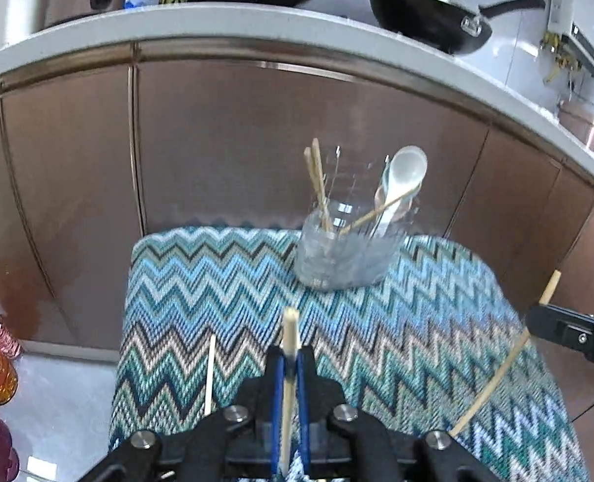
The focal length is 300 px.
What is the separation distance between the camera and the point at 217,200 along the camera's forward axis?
1.487 feet

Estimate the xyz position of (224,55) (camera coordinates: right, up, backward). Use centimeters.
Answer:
(-8.9, 23.9, -32.4)

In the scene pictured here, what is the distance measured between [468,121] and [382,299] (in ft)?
1.095

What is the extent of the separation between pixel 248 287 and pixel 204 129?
0.224 m

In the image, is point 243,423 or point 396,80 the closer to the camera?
point 243,423

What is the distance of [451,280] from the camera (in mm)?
450

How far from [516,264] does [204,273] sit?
786mm

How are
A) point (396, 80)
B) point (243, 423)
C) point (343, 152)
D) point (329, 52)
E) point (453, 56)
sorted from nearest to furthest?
point (243, 423) < point (329, 52) < point (396, 80) < point (343, 152) < point (453, 56)

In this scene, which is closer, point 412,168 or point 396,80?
point 412,168

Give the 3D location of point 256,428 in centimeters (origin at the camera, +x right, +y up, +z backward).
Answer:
(-1.1, -5.2, -7.2)

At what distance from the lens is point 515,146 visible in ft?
1.493

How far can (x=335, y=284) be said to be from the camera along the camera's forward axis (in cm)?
38.9

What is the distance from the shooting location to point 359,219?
339 mm

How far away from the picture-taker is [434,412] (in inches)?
10.38

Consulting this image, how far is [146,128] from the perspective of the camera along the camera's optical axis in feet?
1.188

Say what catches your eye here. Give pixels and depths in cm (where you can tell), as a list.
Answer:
- white spoon (405, 171): 33.9 cm
- zigzag-patterned table (417, 337): 35.1 cm
- wooden chopstick (289, 337)

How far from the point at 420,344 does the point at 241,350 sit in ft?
0.726

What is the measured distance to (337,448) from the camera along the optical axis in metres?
0.064
